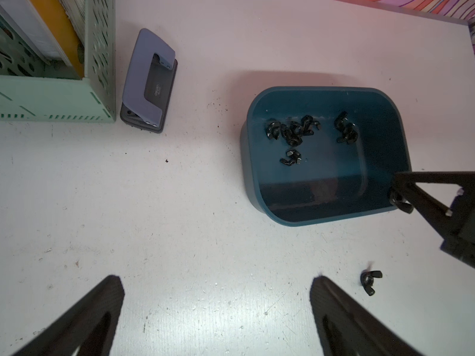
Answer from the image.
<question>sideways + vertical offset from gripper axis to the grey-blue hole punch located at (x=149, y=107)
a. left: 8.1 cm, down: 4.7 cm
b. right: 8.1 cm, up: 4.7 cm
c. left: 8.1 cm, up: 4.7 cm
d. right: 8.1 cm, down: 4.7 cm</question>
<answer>c</answer>
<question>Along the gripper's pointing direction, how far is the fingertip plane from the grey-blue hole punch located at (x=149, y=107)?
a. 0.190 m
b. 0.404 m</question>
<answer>a</answer>
